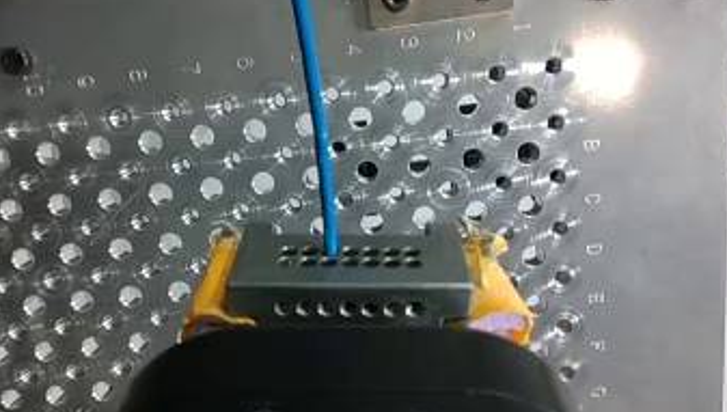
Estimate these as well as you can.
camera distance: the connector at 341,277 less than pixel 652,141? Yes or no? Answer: Yes
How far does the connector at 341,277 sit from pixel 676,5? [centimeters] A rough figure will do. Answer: Approximately 19 cm
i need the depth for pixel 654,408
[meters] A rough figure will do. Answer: Approximately 0.28 m
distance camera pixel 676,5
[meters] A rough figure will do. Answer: Approximately 0.24 m
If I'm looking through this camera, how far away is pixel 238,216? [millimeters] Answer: Approximately 254 mm
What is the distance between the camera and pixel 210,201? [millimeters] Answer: Approximately 253 mm
